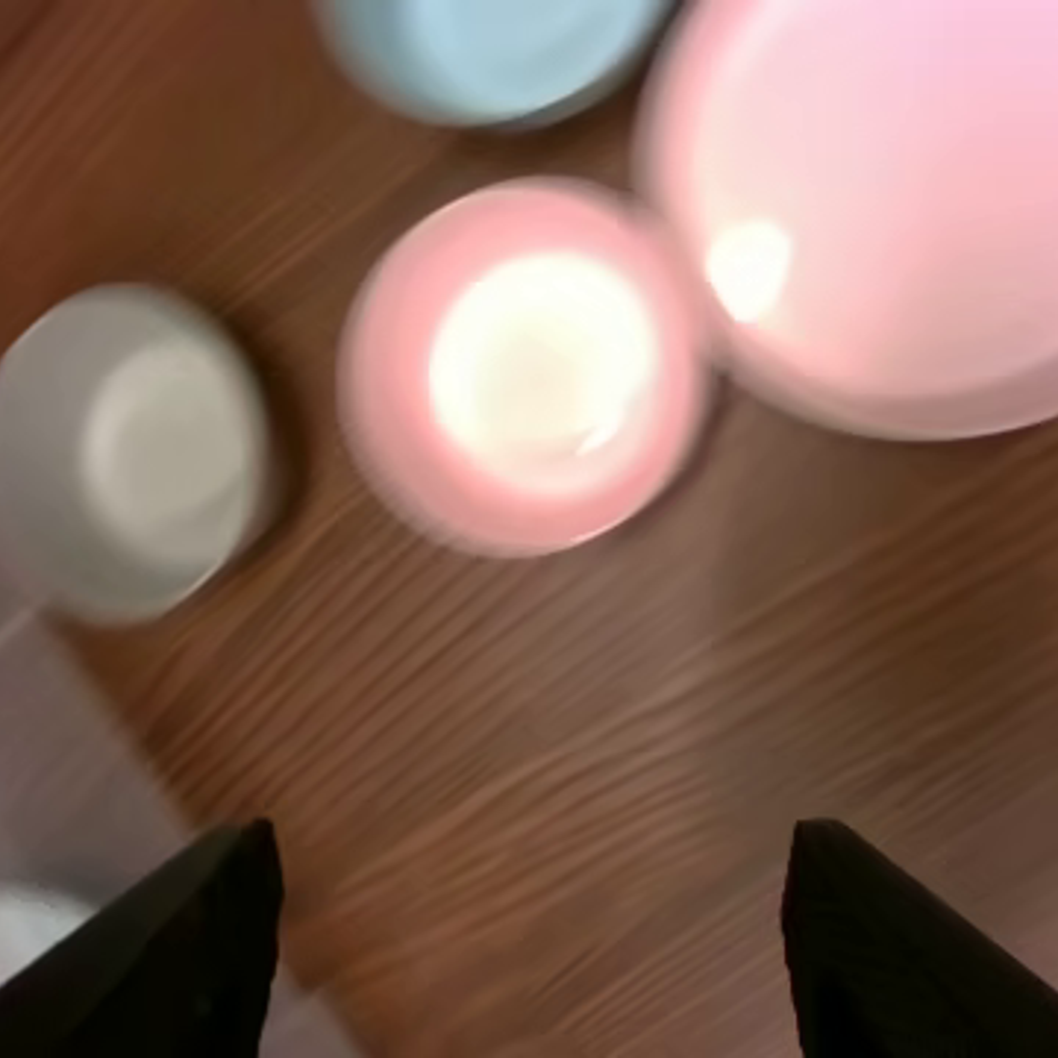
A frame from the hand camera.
Q1. how far the white bowl located at (121, 427) from the pink plate located at (965, 180)
Options: 9.2 inches | 6.3 inches | 13.2 inches
A1. 13.2 inches

Q2. Is the white bowl located at (121, 427) small enough across to fit a 8 inches opening?
Options: Yes | No
A2. Yes

Q3. how far away is the white bowl located at (121, 427) from the camera in this shot
Options: 4.5 inches | 15.8 inches | 8.5 inches
A3. 15.8 inches

